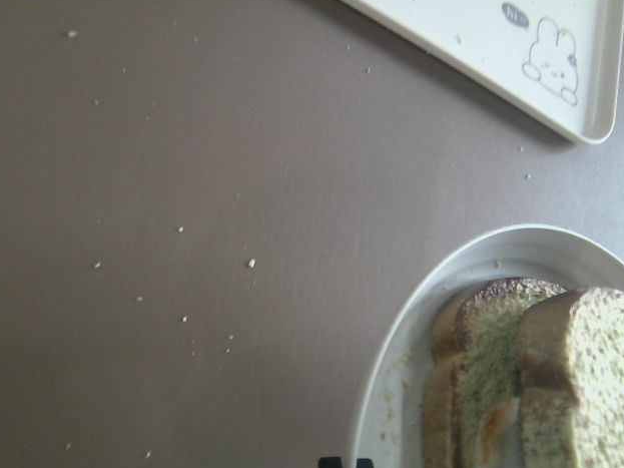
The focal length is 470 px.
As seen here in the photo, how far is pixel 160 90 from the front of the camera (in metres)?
0.228

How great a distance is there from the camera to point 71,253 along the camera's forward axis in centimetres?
20.2

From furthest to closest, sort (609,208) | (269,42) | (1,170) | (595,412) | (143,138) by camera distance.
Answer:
(609,208) → (269,42) → (143,138) → (1,170) → (595,412)

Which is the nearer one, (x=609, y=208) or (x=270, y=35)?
(x=270, y=35)

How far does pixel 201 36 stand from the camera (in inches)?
9.46

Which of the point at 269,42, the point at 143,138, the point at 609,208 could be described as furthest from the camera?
the point at 609,208

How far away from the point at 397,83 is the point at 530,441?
0.208 metres

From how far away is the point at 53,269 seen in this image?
0.652 feet

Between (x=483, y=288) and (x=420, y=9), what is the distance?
0.202m

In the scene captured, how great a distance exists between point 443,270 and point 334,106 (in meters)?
0.118

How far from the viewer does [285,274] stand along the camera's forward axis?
0.236 m

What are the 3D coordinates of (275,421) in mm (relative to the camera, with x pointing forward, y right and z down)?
(222, -17, 89)

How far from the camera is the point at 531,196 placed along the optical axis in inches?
12.08

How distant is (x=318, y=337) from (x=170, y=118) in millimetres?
131

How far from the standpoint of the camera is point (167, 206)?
0.722 ft

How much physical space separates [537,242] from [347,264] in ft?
0.304

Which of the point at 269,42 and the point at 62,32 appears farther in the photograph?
the point at 269,42

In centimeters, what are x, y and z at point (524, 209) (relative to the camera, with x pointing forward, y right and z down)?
(30.3, 13.8, -1.6)

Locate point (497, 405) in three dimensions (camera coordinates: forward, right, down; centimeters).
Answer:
(15.4, 6.2, 5.7)

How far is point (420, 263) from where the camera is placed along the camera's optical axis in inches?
10.52

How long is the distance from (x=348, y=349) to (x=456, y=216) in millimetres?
106

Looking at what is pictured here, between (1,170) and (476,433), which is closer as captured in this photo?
(476,433)

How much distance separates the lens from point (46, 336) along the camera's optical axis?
19.4 centimetres
